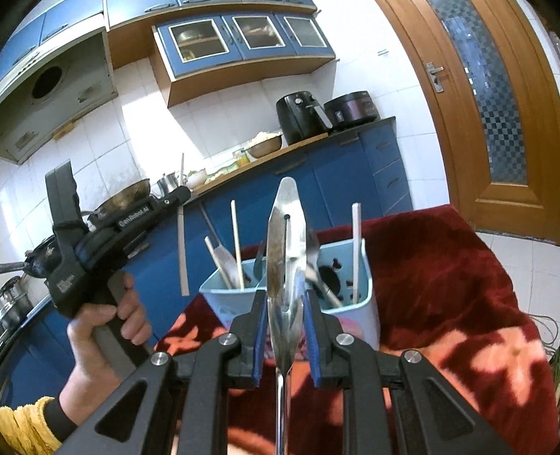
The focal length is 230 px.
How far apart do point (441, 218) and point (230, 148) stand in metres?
1.142

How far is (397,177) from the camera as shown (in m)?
1.251

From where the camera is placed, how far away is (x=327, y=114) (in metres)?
1.251

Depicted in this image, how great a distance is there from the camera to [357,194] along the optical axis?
3.498 ft

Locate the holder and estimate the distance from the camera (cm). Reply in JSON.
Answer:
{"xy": [361, 304], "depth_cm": 18.0}

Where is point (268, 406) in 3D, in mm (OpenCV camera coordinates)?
(-12, 182, 178)

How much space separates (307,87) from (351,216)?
1.080m

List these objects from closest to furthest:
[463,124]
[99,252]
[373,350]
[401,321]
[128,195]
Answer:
[373,350]
[99,252]
[401,321]
[128,195]
[463,124]

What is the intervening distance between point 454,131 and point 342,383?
4.568 ft

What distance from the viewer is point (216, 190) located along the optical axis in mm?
720

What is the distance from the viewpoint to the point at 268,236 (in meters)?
0.132

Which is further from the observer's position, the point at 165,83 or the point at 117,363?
the point at 165,83

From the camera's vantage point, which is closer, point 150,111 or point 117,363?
point 117,363

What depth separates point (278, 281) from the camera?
4.70 inches

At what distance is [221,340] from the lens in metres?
0.075

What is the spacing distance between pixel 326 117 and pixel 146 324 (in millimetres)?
1150

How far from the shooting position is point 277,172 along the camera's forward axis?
823mm

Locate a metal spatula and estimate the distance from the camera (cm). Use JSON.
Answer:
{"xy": [285, 249], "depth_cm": 12.8}

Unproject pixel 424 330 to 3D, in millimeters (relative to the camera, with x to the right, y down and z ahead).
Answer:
(165, 116, 201)
